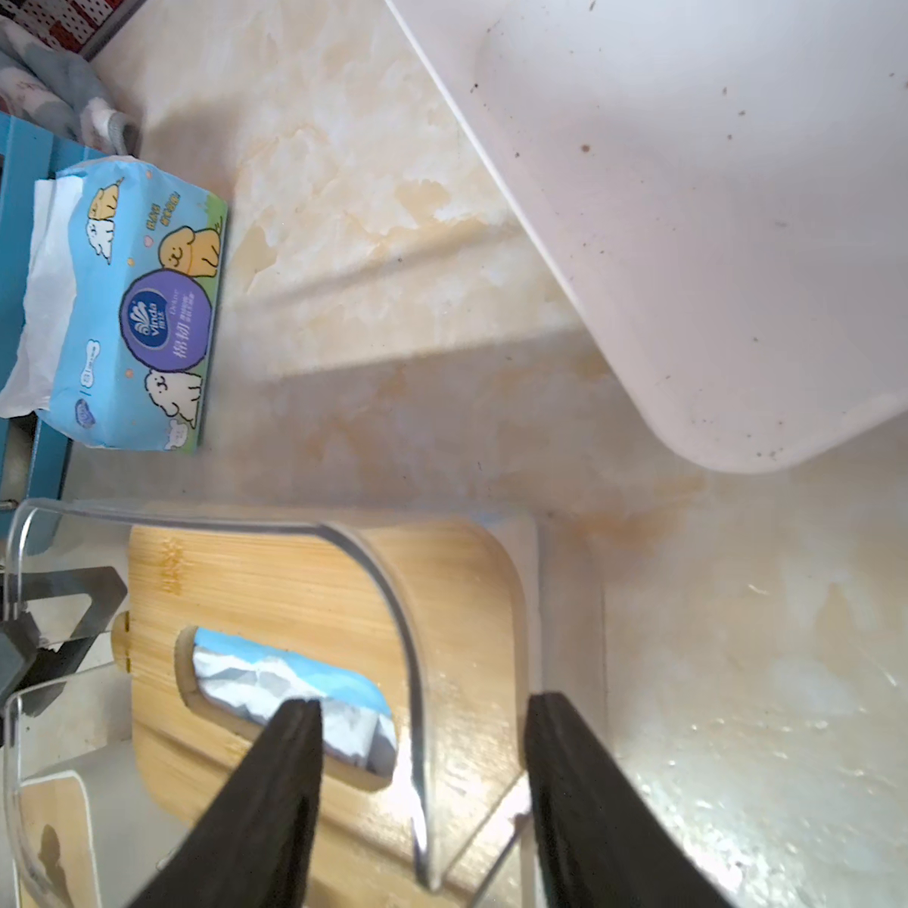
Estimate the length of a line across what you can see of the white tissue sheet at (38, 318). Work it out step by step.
Physical size: about 12.7 cm
Opposite edges: (19, 416), (68, 176)
Apparent size = sqrt((68 - 19)^2 + (416 - 176)^2) = 245 px
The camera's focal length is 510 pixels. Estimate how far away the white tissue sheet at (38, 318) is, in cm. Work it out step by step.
Depth = focal length * physical size / apparent size = 510 * 12.7 / 245 = 26.4 cm
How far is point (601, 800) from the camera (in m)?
0.071
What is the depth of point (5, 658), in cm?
17.5
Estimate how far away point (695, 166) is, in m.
0.152
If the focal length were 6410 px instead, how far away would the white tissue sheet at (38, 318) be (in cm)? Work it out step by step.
Depth = focal length * physical size / apparent size = 6410 * 12.7 / 245 = 332.3 cm
